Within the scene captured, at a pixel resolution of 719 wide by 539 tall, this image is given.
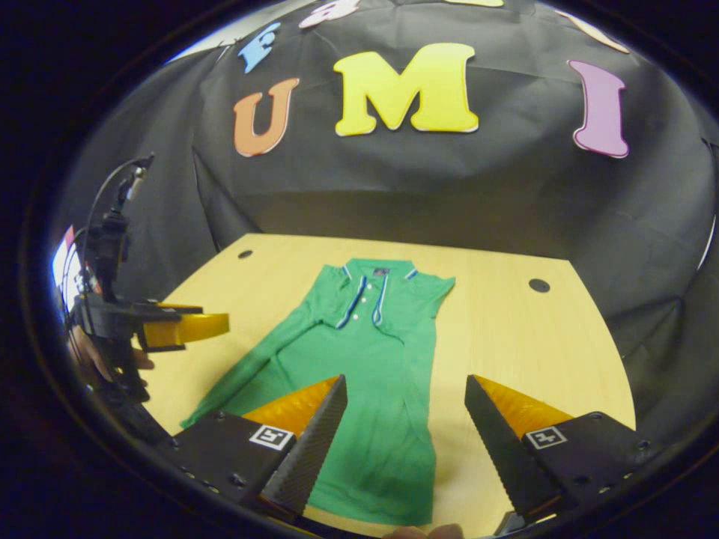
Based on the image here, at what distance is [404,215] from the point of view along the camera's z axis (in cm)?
61.2

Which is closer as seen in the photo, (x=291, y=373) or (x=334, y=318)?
(x=291, y=373)

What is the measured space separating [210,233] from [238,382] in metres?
0.86

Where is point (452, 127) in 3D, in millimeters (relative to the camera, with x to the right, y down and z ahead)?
(185, -360, 410)

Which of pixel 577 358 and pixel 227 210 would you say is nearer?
pixel 577 358

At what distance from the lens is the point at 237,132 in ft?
2.09

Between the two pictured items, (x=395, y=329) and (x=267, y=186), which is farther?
(x=267, y=186)

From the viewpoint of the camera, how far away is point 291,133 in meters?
0.57

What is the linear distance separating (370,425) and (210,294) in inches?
22.15

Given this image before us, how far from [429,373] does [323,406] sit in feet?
0.85

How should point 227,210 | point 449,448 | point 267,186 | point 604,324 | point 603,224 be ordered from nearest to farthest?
point 449,448 < point 604,324 < point 603,224 < point 267,186 < point 227,210

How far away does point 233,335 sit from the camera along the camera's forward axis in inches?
17.02

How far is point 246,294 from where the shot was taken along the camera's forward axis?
1.826 ft

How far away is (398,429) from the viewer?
0.798 ft

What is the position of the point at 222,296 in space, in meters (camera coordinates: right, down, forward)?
(-0.371, 0.077, 0.560)

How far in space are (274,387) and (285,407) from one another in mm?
268

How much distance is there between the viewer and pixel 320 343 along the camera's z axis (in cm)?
39.5

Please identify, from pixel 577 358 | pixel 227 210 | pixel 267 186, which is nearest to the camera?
pixel 577 358

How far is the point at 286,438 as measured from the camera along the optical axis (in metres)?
0.07

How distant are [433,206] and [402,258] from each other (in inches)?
6.80

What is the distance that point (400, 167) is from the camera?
0.52 metres

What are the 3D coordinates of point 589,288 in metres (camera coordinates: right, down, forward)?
(0.665, 0.060, 0.457)

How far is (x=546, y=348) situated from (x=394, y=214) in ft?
1.67
